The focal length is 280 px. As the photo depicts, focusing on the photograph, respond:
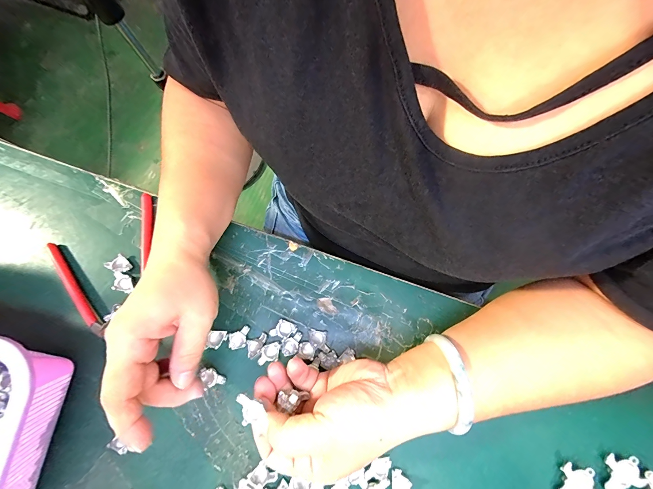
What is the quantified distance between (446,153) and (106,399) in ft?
0.815

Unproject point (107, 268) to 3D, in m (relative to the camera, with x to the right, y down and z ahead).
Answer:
(-0.214, 0.023, 0.271)

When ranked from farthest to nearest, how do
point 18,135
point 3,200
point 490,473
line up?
point 18,135 > point 3,200 > point 490,473

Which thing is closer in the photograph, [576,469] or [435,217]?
[435,217]

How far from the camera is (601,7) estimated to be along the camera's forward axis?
11.0cm

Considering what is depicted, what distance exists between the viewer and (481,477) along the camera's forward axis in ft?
0.794

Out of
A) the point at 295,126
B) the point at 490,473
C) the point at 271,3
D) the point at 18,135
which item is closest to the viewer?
the point at 271,3

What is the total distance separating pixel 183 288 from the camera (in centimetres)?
19.7

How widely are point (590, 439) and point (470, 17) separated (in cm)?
34.6

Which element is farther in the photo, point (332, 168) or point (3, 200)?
point (3, 200)

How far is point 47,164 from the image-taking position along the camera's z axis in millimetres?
293

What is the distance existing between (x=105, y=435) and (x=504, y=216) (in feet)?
1.207

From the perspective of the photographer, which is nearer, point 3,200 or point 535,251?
point 535,251

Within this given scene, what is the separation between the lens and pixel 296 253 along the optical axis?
280 mm

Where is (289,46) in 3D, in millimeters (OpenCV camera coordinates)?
(-21, -114, 159)

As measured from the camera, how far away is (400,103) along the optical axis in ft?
0.506

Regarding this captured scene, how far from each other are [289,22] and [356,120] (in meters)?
0.063

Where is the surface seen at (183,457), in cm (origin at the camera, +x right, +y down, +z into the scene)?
(-12.7, 19.0, 24.7)

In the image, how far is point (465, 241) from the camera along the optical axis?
183 millimetres

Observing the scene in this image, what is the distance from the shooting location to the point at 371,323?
0.873 feet

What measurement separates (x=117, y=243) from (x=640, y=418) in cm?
52.3

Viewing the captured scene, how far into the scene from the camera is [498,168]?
0.494 feet

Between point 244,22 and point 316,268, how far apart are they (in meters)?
0.197
